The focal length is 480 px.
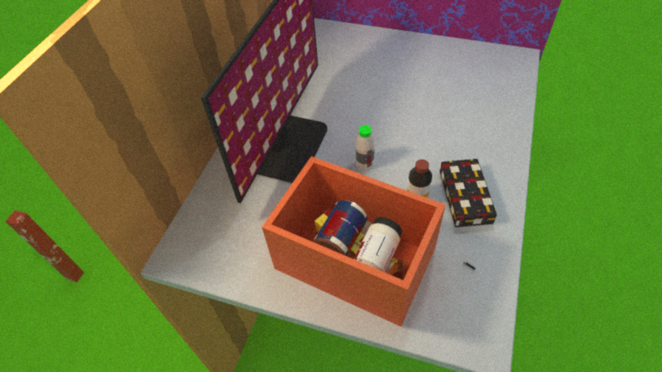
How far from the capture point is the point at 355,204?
38.18 inches

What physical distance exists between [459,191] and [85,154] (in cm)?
78.0

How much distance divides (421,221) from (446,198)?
188 mm

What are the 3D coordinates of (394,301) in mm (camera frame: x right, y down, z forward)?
(119, 214, 884)

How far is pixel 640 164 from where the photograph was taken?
228.8 cm

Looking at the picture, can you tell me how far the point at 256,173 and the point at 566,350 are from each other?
1399 millimetres

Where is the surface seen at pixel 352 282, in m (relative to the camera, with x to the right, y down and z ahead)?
(0.042, 0.184, 0.910)

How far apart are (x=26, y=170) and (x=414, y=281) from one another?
2.364m

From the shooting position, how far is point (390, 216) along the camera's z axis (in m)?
1.029

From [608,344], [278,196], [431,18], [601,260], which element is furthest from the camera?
[601,260]

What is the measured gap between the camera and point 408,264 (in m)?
1.040

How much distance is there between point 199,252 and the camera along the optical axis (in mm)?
1090

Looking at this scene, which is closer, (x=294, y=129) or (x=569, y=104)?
(x=294, y=129)

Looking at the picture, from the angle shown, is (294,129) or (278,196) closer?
(278,196)

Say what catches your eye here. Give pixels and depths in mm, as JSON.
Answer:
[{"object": "bottle", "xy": [420, 178], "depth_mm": 1064}, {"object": "box", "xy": [467, 193], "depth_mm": 1103}, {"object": "can", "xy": [342, 227], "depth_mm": 937}, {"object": "jar", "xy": [379, 243], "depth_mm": 891}]

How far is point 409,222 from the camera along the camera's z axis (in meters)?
1.011

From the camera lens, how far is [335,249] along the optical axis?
3.037 feet

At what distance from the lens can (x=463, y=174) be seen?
113.8cm
